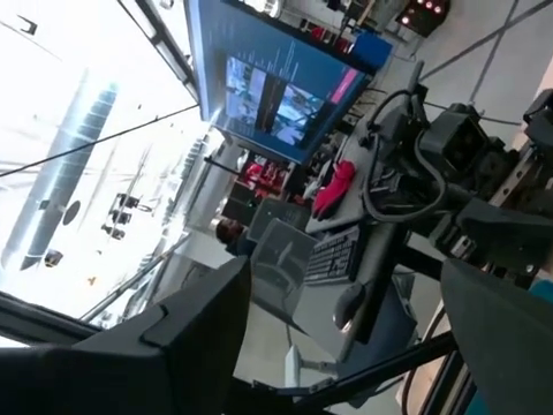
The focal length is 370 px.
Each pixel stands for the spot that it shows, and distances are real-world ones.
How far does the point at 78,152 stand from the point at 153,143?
0.984 meters

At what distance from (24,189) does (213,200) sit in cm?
203.5

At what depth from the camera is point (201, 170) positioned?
4.957m

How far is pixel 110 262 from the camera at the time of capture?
176.23 inches

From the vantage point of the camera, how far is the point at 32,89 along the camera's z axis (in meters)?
3.210

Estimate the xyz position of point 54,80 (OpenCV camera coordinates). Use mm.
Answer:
(-1861, -1076, 3336)

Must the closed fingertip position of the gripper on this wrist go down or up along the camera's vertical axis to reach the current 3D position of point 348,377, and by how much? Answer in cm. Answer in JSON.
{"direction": "down", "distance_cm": 20.8}

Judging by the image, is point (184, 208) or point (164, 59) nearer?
point (164, 59)

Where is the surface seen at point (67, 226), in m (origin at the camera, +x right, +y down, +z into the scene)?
(-2.089, 0.193, 3.958)

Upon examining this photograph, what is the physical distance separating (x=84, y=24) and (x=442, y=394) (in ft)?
12.687

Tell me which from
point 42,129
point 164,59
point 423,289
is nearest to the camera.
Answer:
point 423,289

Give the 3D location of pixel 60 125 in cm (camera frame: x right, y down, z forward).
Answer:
(-193.4, -74.2, 355.6)

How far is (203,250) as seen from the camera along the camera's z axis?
4.870 meters

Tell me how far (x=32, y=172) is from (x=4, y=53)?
38.90 inches

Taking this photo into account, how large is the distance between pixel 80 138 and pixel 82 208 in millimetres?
727

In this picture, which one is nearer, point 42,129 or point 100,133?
point 42,129

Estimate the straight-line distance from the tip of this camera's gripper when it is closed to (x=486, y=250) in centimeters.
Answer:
29.1

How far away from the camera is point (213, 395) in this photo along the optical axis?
3.14 inches

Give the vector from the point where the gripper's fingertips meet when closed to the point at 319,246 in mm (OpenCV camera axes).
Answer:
(135, 118, 1211)

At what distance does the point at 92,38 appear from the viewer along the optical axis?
348.4cm

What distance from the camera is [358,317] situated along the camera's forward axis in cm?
84.1

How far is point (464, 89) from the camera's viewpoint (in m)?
2.969

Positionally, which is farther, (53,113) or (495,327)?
(53,113)

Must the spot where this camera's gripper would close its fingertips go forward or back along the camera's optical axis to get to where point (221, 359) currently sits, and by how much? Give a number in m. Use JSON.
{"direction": "back", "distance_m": 0.024}

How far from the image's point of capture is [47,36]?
3126 millimetres

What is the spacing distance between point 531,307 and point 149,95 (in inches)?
185.56

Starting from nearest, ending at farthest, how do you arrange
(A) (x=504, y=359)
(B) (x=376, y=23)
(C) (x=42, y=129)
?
(A) (x=504, y=359) → (C) (x=42, y=129) → (B) (x=376, y=23)
